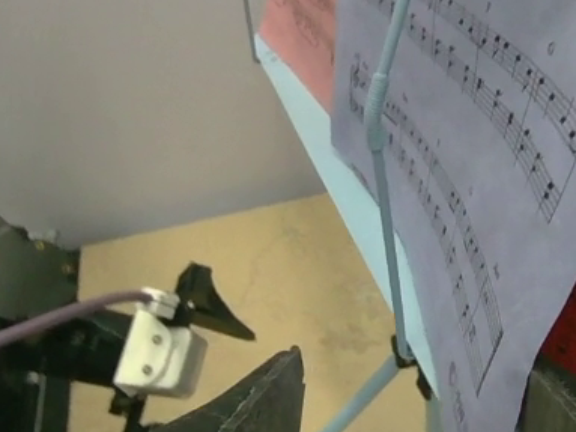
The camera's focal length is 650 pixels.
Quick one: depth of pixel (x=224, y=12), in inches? 33.6 in
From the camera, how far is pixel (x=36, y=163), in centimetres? 94.8 cm
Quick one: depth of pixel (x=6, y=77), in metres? 0.868 m
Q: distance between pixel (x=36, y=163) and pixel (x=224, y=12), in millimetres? 326 mm
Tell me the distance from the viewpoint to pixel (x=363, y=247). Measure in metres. 0.265 m
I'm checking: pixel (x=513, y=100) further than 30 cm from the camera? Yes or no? No
